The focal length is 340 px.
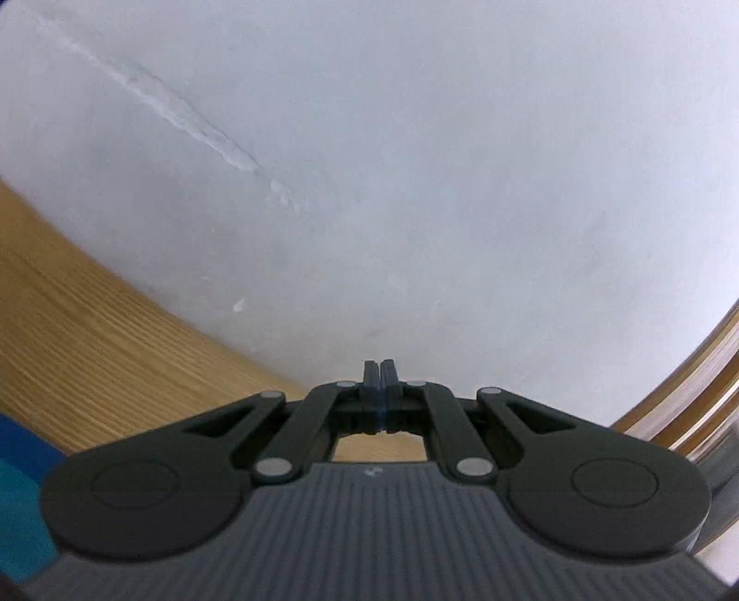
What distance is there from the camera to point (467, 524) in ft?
0.16

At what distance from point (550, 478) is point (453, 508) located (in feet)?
0.07

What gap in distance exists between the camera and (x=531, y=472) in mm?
60

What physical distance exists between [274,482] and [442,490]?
0.107 feet

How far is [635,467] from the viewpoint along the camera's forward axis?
0.181 feet

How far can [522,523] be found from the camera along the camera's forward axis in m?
0.05

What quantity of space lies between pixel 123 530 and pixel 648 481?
104mm

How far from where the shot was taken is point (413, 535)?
4.8 centimetres

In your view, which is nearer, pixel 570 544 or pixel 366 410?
pixel 570 544

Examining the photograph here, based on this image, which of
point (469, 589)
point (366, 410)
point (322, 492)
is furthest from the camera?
point (366, 410)

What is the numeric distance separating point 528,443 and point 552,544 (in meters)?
0.03

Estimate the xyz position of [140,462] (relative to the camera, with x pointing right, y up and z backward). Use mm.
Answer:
(-53, -32, -58)

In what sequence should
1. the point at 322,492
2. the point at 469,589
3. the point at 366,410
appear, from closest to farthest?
the point at 469,589, the point at 322,492, the point at 366,410

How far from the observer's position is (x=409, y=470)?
6.4 centimetres

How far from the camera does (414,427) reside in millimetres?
93

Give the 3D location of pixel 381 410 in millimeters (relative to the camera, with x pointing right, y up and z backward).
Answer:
(1, -25, -92)

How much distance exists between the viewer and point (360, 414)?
91 millimetres

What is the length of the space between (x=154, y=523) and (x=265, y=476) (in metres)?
0.03

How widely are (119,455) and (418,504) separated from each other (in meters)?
0.07

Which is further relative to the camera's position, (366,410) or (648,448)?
(366,410)

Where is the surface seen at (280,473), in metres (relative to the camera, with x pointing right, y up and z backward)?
(-0.019, -0.030, -0.061)

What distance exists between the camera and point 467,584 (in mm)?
37

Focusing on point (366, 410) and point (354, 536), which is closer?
point (354, 536)
